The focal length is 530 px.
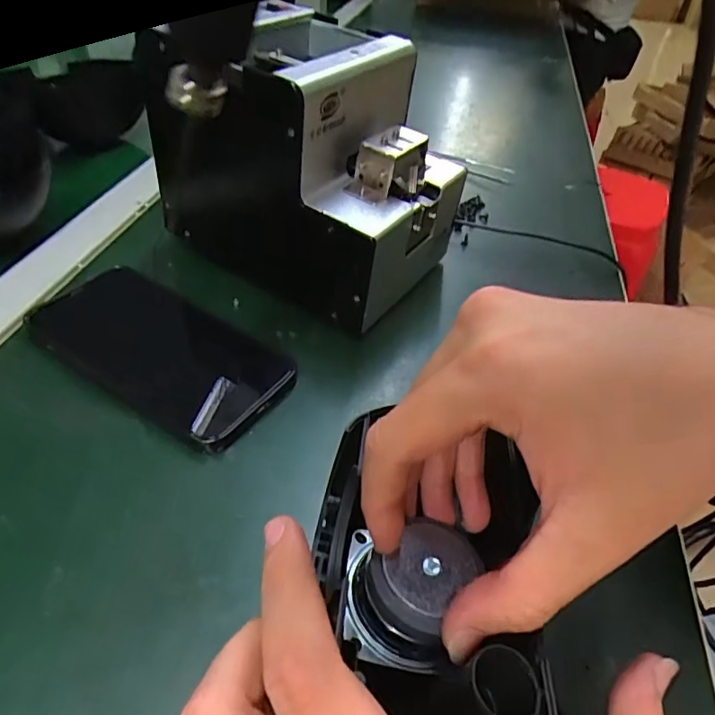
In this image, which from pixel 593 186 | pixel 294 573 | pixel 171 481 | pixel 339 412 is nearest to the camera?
pixel 294 573

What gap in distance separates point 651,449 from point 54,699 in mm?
225

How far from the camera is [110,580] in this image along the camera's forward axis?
0.229 meters

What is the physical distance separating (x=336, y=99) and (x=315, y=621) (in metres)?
0.270

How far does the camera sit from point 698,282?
59.88 inches

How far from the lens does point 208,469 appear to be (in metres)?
0.274

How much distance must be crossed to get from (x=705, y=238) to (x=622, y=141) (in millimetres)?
519

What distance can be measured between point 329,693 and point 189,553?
14.7 centimetres

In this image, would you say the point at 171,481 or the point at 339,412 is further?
the point at 339,412

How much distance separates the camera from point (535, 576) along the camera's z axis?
0.157 meters

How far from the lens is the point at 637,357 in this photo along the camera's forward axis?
0.493 ft

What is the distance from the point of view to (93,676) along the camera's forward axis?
8.03 inches

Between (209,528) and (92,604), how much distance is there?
55 mm

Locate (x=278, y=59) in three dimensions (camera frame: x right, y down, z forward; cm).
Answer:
(-5.1, -19.2, 34.4)

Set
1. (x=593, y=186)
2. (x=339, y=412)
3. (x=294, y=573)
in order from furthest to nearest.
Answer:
(x=593, y=186) > (x=339, y=412) > (x=294, y=573)

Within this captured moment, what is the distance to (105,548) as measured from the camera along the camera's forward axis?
23.9 centimetres

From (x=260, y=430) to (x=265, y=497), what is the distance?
0.136 feet

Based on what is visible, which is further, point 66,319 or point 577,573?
point 66,319

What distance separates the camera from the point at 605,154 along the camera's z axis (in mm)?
1812

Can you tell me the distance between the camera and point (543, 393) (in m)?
0.146

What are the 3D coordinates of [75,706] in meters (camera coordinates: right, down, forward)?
(-0.104, 0.129, 0.197)

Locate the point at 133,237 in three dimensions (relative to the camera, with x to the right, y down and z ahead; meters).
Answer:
(-0.169, -0.090, 0.402)

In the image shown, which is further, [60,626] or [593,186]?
[593,186]
